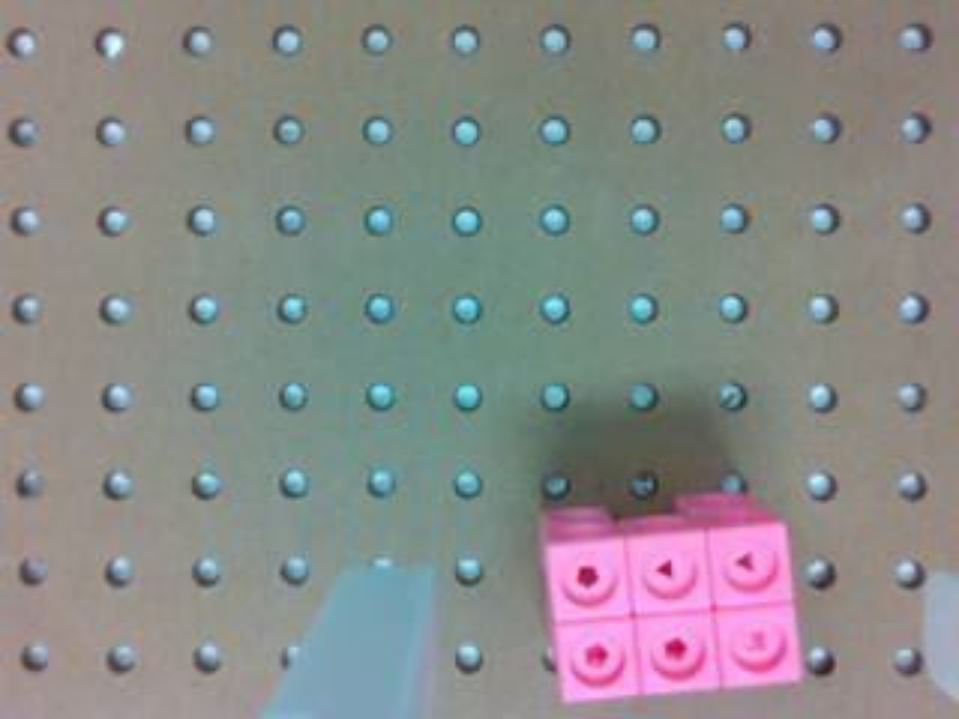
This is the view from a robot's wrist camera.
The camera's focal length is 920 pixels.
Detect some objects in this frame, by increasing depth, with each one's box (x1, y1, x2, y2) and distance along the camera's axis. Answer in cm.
pink plastic block: [617, 515, 713, 614], 22.6 cm
pink plastic block: [707, 509, 794, 608], 22.6 cm
pink plastic block: [539, 518, 629, 623], 22.7 cm
pink plastic block: [716, 602, 803, 686], 22.8 cm
pink plastic block: [551, 620, 638, 701], 23.4 cm
pink plastic block: [635, 611, 719, 695], 23.4 cm
pink plastic block: [674, 491, 767, 518], 25.3 cm

